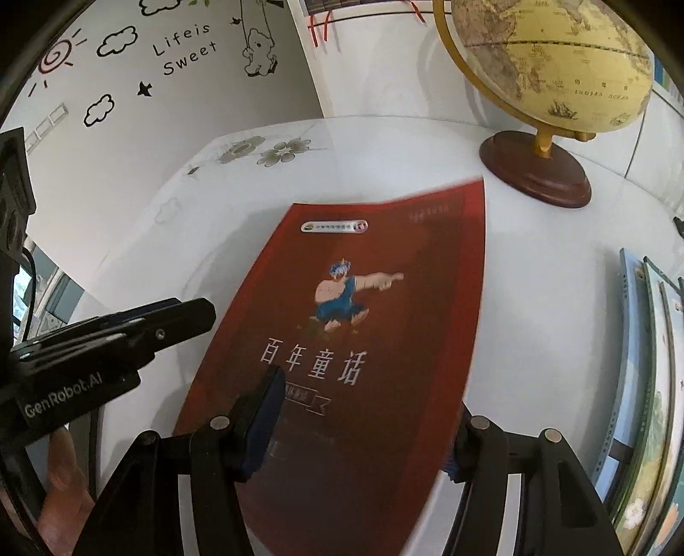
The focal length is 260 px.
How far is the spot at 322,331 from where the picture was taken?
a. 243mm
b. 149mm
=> b
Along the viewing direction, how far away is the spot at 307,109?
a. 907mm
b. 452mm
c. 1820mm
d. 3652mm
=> c
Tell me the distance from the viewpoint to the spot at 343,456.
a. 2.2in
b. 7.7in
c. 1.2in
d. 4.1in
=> d
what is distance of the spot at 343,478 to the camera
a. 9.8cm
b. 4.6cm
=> a
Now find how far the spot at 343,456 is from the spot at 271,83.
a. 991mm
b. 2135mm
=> b
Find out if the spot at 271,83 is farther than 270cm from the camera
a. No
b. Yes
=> a
